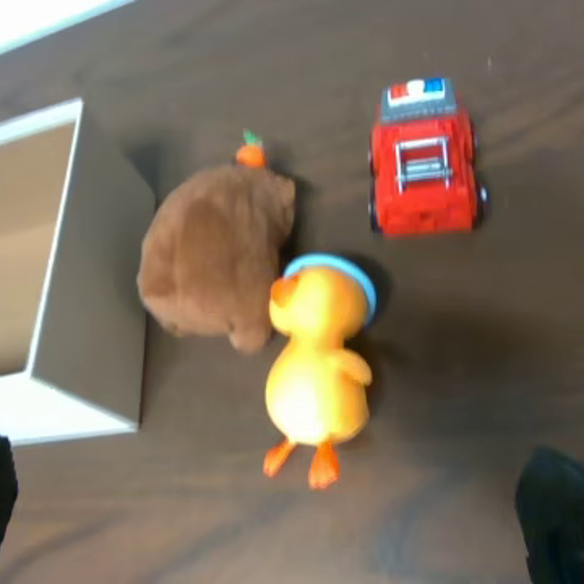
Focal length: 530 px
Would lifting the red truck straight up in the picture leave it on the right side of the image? yes
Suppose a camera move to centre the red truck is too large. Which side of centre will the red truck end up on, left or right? left
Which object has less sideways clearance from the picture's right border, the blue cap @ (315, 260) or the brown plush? the blue cap
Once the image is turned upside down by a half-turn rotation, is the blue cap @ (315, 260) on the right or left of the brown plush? left
